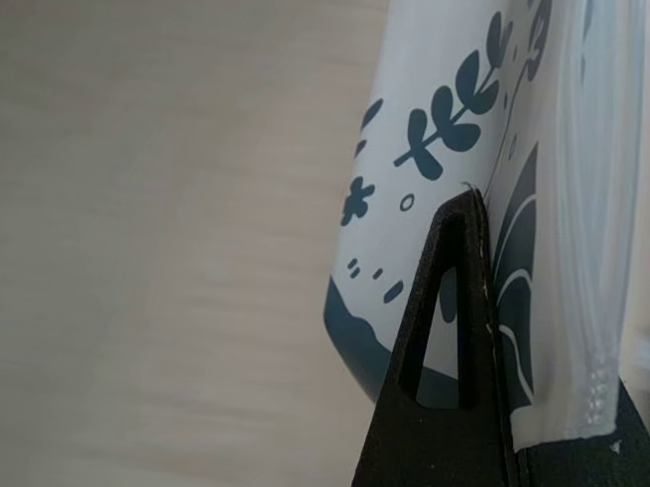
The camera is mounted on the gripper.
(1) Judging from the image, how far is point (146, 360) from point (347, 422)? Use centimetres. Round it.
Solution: 7 cm
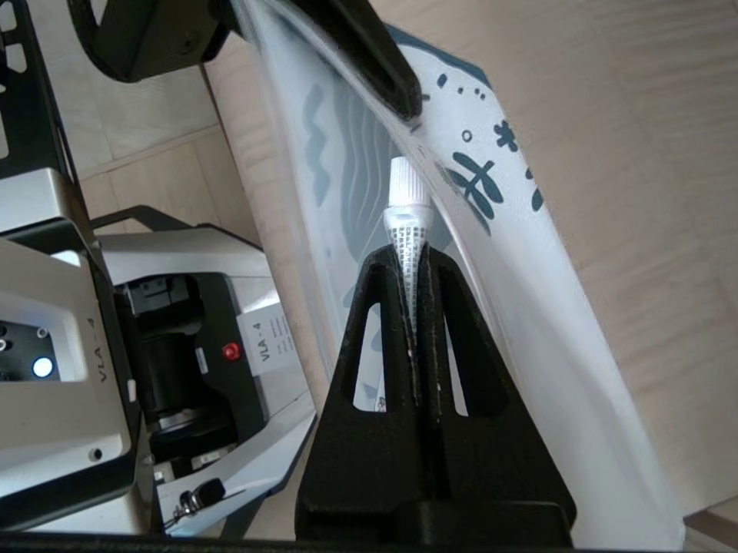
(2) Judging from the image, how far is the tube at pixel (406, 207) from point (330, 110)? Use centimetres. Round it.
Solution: 4 cm
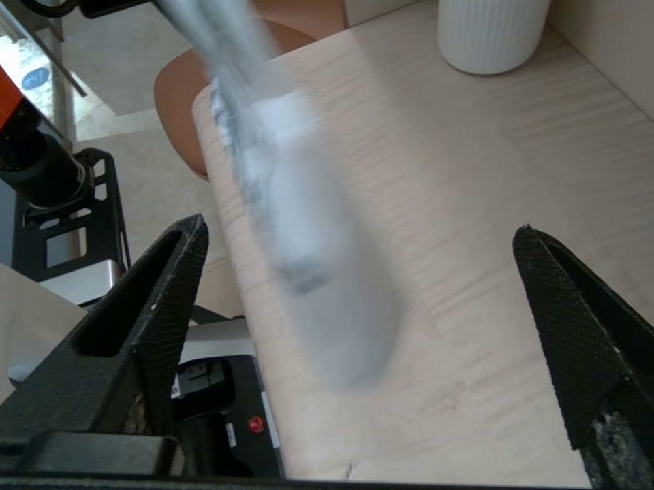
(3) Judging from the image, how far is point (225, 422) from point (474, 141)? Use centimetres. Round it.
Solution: 74 cm
